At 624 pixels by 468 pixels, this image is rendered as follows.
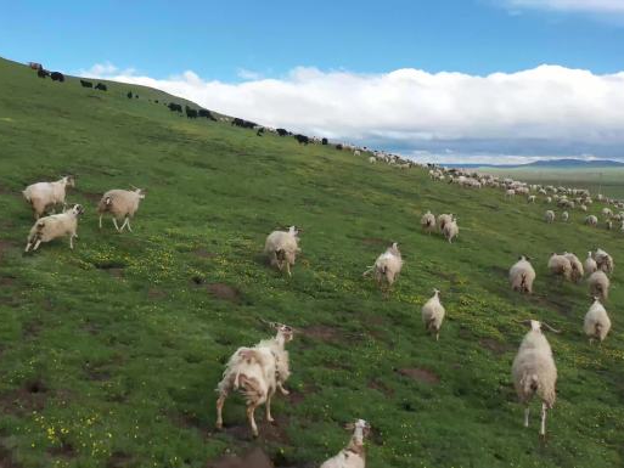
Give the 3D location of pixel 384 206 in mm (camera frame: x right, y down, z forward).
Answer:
(7254, -2806, 54379)

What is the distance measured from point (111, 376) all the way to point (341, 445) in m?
6.68

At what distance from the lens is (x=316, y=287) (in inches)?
1047

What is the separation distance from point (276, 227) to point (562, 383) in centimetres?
2059

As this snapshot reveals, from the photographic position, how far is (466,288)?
31959 millimetres

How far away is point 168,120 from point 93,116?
13485 millimetres

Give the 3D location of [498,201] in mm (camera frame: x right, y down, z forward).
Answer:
(25549, -4532, 75990)

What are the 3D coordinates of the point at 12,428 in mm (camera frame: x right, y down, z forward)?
(-6791, 4423, 11691)

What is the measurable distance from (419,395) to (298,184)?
129 ft

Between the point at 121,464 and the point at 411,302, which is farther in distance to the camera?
the point at 411,302

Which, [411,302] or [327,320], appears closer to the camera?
[327,320]

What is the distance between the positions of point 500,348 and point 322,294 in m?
8.14

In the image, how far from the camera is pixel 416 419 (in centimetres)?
1616

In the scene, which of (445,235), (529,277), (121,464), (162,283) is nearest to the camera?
(121,464)

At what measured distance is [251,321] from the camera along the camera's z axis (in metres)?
20.9

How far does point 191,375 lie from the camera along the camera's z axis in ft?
51.5

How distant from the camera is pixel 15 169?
3620cm

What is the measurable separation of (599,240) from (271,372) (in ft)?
183

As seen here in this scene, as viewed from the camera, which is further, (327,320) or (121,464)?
(327,320)

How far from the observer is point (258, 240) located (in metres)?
32.6

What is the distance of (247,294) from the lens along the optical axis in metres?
23.5

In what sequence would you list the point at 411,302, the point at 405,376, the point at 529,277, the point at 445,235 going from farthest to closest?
the point at 445,235 > the point at 529,277 > the point at 411,302 > the point at 405,376

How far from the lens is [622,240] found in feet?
206
